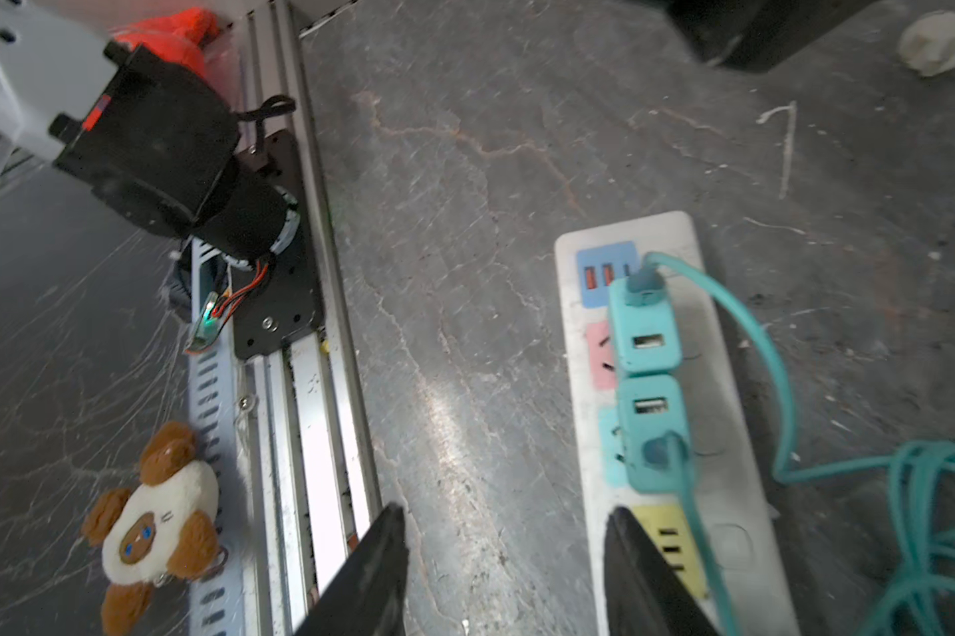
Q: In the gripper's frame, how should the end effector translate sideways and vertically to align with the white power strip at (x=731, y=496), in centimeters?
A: right 10.1 cm / down 8.5 cm
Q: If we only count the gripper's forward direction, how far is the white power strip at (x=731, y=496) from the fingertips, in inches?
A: 2.8 in
